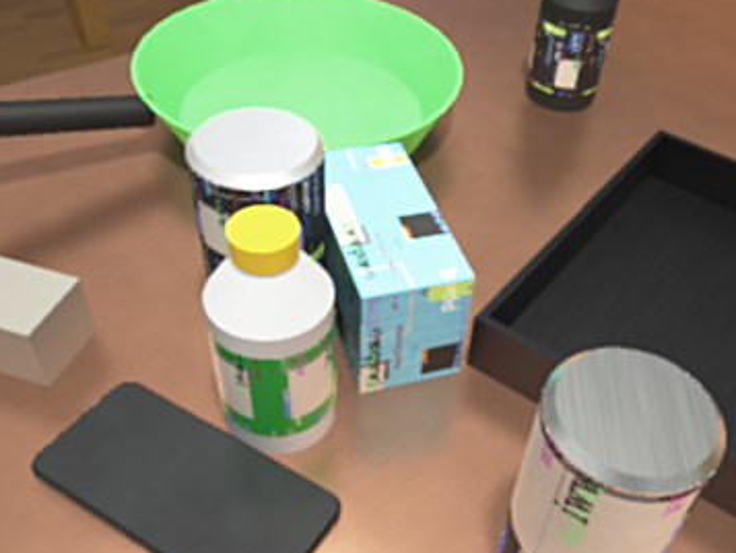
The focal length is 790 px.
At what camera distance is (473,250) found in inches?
20.51

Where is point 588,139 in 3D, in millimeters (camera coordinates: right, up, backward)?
(175, 108, -624)

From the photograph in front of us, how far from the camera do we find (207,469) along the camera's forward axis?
38.2 centimetres

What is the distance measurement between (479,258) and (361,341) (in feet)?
0.475

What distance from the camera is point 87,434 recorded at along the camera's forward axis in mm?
397

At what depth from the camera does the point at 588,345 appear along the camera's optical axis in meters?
0.455

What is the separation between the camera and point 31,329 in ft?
1.333

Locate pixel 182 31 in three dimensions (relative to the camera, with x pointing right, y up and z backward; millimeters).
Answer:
(-145, 191, -653)

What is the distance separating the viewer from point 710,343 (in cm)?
45.9

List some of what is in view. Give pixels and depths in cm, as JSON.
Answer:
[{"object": "box", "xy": [392, 271], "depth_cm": 39.3}, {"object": "bottle", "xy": [273, 335], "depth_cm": 34.2}]

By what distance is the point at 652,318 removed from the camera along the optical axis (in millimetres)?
473

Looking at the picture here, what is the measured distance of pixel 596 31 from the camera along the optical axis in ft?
1.999
